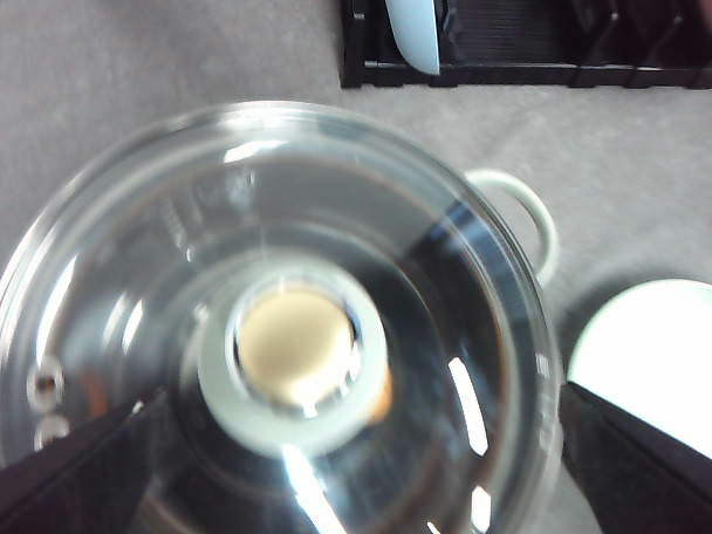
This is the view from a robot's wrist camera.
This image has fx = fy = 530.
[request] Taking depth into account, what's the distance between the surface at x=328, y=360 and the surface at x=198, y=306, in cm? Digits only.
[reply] 15.7
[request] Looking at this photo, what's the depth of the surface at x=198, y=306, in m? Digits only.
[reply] 0.311
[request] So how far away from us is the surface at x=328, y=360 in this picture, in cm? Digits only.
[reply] 17.8
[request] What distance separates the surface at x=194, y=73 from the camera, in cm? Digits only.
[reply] 41.7
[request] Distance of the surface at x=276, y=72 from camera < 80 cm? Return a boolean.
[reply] True
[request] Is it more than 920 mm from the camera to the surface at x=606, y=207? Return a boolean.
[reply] False
